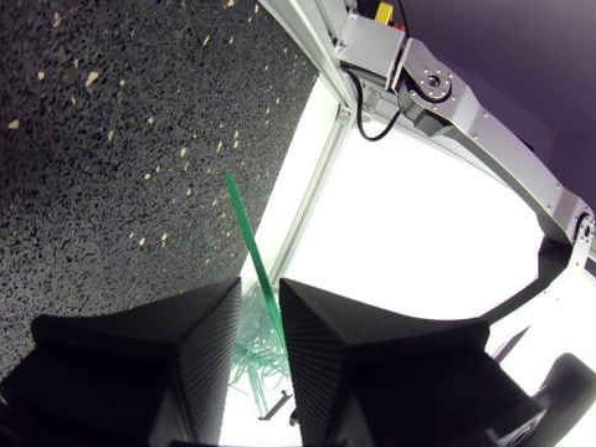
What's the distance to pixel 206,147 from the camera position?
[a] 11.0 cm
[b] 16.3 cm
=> [b]
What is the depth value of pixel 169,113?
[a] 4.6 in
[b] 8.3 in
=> [a]
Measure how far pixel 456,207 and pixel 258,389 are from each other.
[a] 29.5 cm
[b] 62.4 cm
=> [b]
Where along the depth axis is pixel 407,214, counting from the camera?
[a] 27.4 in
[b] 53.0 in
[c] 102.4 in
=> [a]
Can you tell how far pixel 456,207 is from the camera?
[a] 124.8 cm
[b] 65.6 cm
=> [b]
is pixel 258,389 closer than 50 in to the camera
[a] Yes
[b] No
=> [a]
